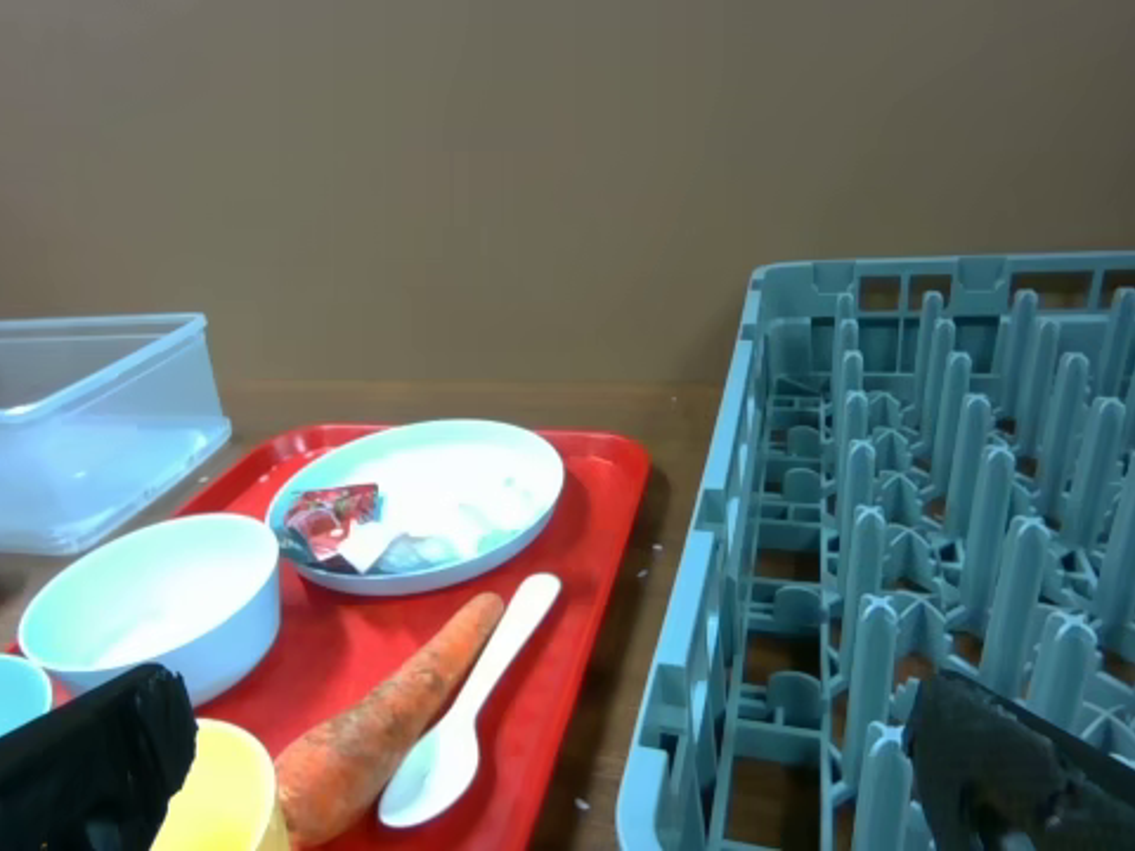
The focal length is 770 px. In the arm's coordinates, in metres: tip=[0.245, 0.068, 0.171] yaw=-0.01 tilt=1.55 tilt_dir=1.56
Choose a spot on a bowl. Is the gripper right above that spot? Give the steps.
Bowl: pixel (166, 599)
Where the gripper would land: below the image
Gap right in the image: about -0.225 m
Gap up in the image: about 0.256 m
Image right, in the arm's axes = (cos(yaw), sin(yaw)) = (cos(-0.01), sin(-0.01)) = (1.000, -0.010)
Image up, in the arm's axes = (-sin(yaw), cos(yaw)) = (0.010, 1.000)
Move = gap right * image right + gap up * image up = -0.225 * (1.000, -0.010) + 0.256 * (0.010, 1.000) = (-0.222, 0.258) m
Goal = tip + move = (0.245, 0.068) + (-0.222, 0.258) = (0.023, 0.326) m
Distance to move = sqrt((-0.222)^2 + 0.258^2) = 0.340 m
Lined up (within 0.02 m)? 0.340 >= 0.02, so no
